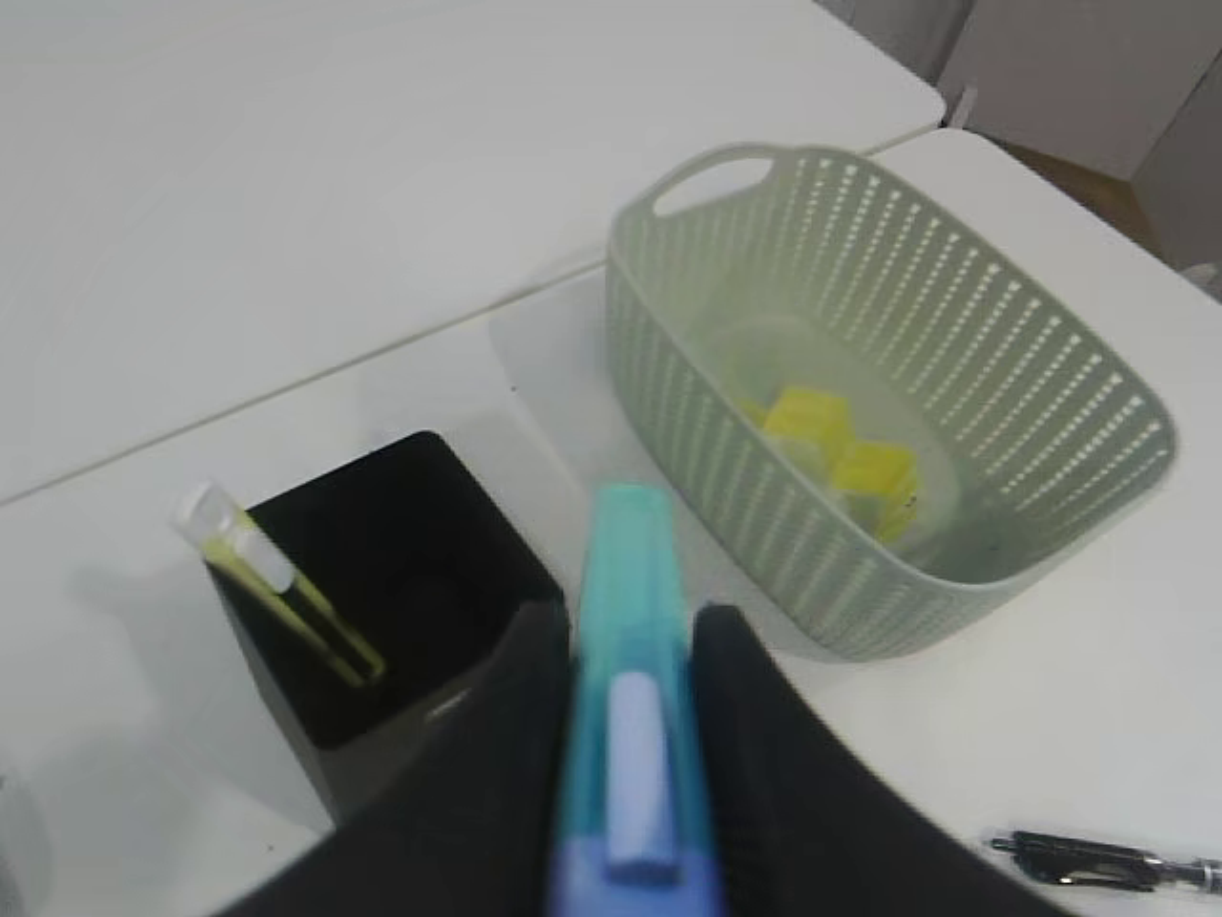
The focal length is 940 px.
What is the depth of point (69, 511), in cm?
37.0
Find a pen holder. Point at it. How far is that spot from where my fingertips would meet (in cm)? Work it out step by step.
Where the fingertips would meet: at (629, 675), depth ≈ 12.0 cm
Pen holder: at (396, 533), depth ≈ 27.1 cm
Ahead = object depth - fingertip depth = 27.1 - 12.0 = 15.1 cm
Right of the fingertips ≈ -6.4 cm
Down from the fingertips ≈ -0.1 cm
Total distance = sqrt(ahead^2 + right^2 + down^2) = sqrt(15.1^2 + (-6.4)^2 + (-0.1)^2) = 16.4 cm
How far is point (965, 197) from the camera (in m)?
0.59
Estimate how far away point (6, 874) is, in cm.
29.0
